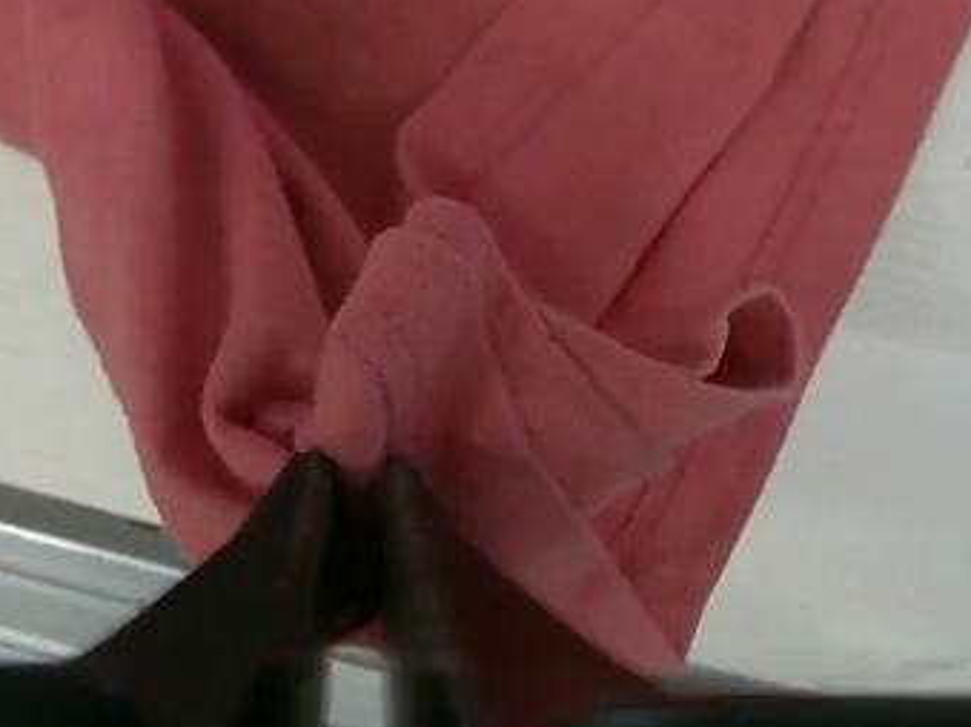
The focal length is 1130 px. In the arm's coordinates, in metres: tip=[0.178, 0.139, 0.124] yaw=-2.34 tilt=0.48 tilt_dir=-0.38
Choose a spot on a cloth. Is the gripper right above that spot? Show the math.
Cloth: pixel (465, 10)
Spot straight below the gripper: (353, 465)
Gap right in the picture ≈ 0.001 m
Gap up in the picture ≈ 0.041 m
Picture right, in the arm's axes = (cos(yaw), sin(yaw)) = (cos(-2.34), sin(-2.34)) = (-0.696, -0.718)
Picture up, in the arm's axes = (-sin(yaw), cos(yaw)) = (0.718, -0.696)
Move = gap right · picture right + gap up · picture up = 0.001 · (-0.696, -0.718) + 0.041 · (0.718, -0.696) = (0.029, -0.029) m
Target = tip + move = (0.178, 0.139) + (0.029, -0.029) = (0.207, 0.110) m
Distance to move = √(0.029² + (-0.029)²) = 0.041 m
Lined up (within 0.02 m)? 0.041 ≥ 0.02, so no
